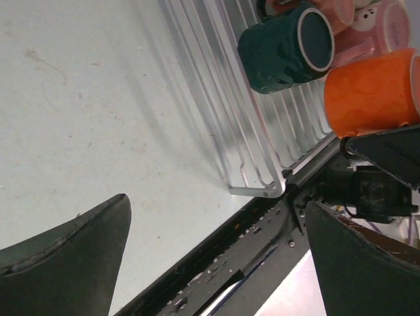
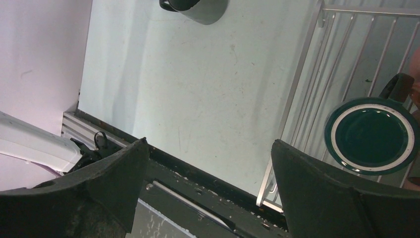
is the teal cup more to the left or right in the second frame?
right
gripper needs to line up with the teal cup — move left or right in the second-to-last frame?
right
